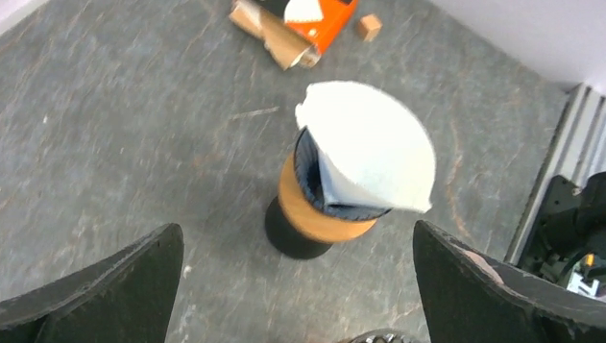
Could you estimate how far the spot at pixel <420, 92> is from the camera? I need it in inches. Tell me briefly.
The distance between the lens and the spot at pixel <420, 92> is 25.0in.
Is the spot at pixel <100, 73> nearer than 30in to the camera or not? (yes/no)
Yes.
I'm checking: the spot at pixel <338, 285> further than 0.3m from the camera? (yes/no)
Yes.
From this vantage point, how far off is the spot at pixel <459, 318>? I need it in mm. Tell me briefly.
In camera coordinates, the spot at pixel <459, 318> has a depth of 104mm.
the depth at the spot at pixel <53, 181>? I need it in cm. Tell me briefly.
The spot at pixel <53, 181> has a depth from the camera of 46.9cm.
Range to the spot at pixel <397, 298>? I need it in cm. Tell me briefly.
From where the picture was taken, the spot at pixel <397, 298> is about 50.6cm away.
